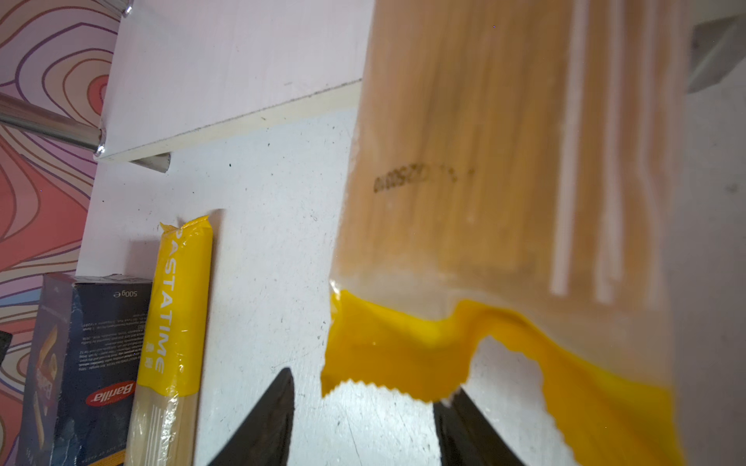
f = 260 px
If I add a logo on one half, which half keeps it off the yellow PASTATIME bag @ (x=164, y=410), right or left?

Right

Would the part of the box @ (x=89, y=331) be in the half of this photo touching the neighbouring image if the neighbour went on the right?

No

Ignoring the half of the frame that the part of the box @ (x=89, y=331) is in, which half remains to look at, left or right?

Right

